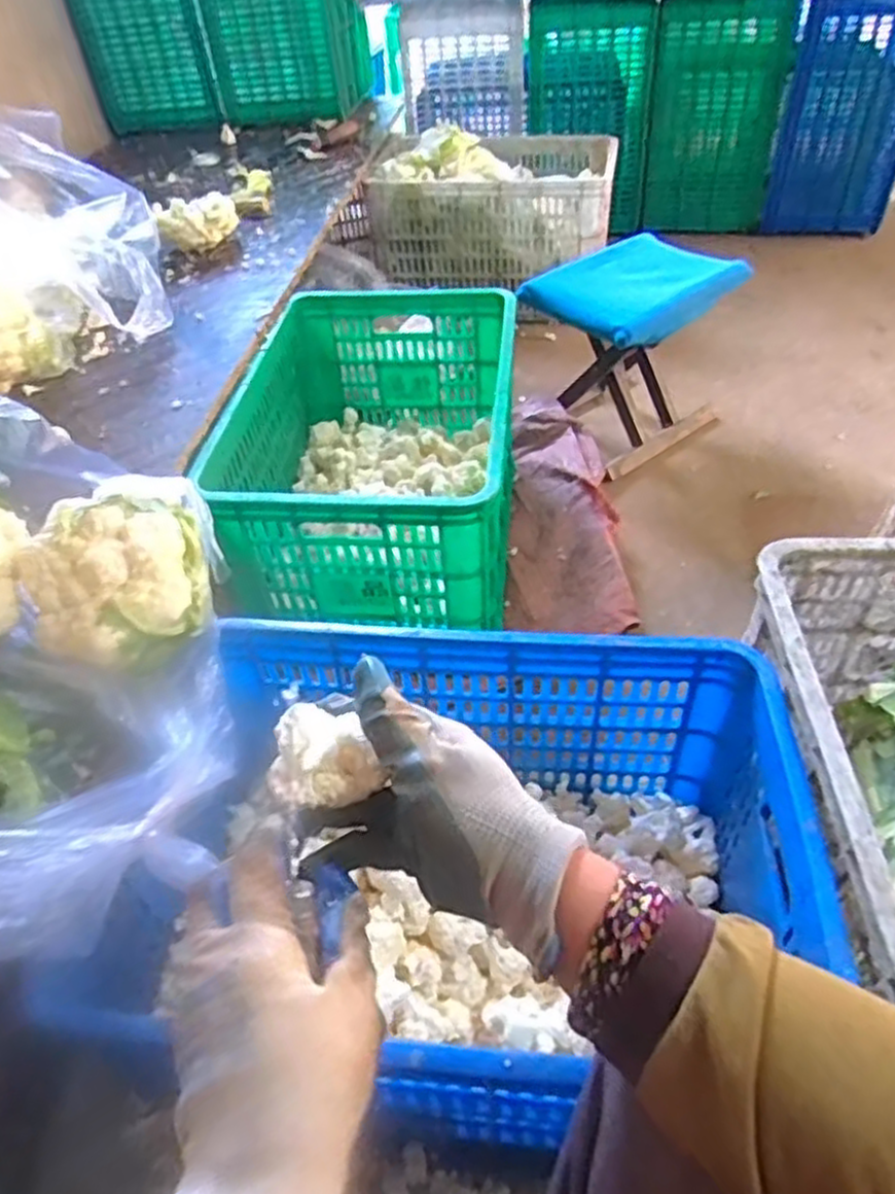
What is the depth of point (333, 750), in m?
0.376
